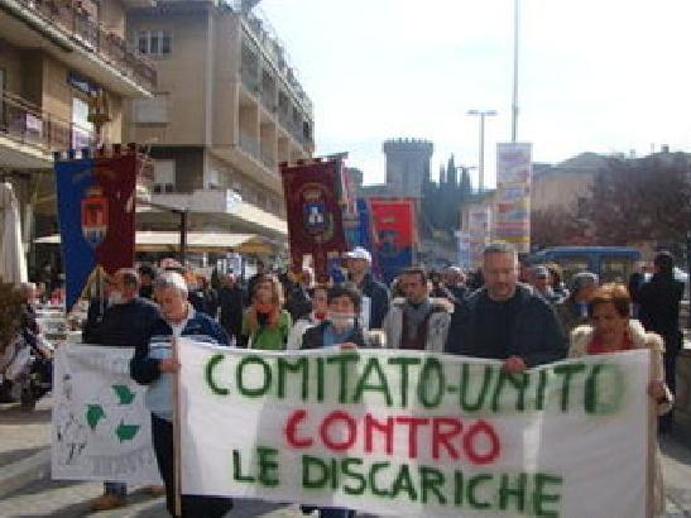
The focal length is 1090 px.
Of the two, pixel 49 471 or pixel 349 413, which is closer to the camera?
pixel 349 413

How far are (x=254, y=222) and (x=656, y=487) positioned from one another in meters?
49.5

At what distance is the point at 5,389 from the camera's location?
1273cm

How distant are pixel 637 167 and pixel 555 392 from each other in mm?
45667

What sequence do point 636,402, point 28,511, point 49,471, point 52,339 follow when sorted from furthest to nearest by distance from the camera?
1. point 52,339
2. point 49,471
3. point 28,511
4. point 636,402

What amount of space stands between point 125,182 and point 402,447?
6308 millimetres

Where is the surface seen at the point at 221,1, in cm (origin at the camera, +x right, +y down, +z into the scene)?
(-591, -1226, 5188)

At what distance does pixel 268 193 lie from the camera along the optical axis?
71.5 m

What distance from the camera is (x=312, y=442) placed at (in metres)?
6.03

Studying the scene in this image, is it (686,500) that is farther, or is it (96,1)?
(96,1)

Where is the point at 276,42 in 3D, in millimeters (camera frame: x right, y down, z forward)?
(-4278, -13338, 66983)

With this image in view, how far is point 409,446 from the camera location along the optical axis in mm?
5916

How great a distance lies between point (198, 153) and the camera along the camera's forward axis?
50629mm

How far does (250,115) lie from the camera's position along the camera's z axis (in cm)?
5898

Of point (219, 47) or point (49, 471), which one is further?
point (219, 47)

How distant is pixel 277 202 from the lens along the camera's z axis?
76.3 m

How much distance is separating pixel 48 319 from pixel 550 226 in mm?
57078

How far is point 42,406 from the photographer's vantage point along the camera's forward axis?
1292cm

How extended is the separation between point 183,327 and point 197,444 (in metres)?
0.68

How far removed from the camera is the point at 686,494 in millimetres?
8237

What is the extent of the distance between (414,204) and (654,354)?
837 inches

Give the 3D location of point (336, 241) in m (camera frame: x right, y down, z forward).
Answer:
(-0.12, -0.23, 14.87)

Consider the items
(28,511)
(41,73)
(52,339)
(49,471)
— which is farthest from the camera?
(41,73)
